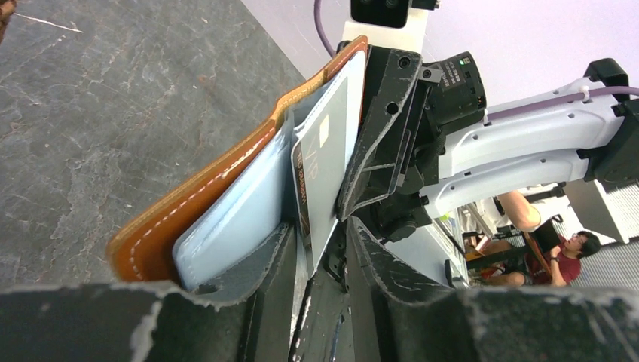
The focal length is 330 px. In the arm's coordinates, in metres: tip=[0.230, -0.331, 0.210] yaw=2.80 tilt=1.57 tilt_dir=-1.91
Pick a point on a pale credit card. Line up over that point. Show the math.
Pale credit card: pixel (324, 173)
Where the gripper would land: (136, 318)
Error right in the picture ≈ -0.008 m (measured parallel to the ground, though from here the point appears right of the landing spot)
Error up in the picture ≈ 0.019 m
Picture right, in the arm's axes = (cos(yaw), sin(yaw)) = (cos(2.80), sin(2.80)) = (-0.942, 0.335)
Picture up, in the arm's axes = (-sin(yaw), cos(yaw)) = (-0.335, -0.942)
Move = error right × picture right + error up × picture up = -0.008 × (-0.942, 0.335) + 0.019 × (-0.335, -0.942) = (0.001, -0.021) m
Goal = tip + move = (0.230, -0.331) + (0.001, -0.021) = (0.231, -0.352) m
Length of the move = √(0.001² + (-0.021)²) = 0.021 m
Lined up before moving (within 0.02 m)? 0.021 ≥ 0.02, so no
